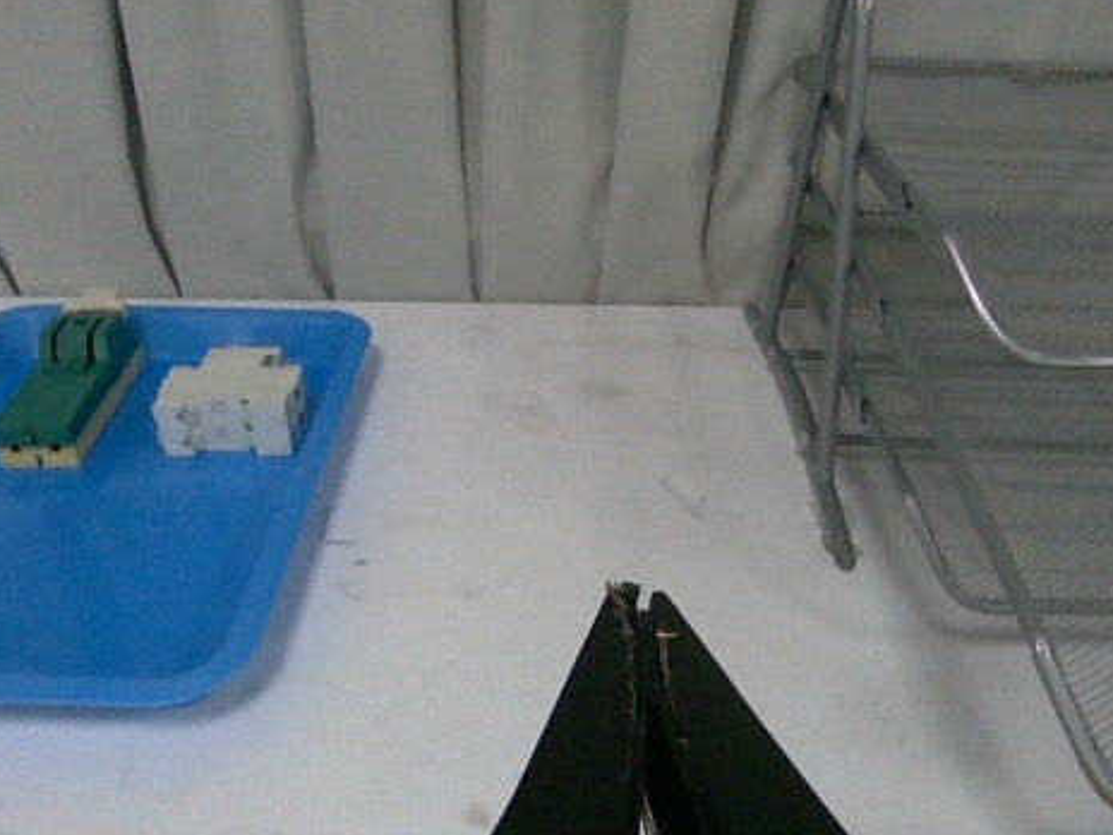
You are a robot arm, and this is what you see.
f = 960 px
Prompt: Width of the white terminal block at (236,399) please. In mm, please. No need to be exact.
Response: 82

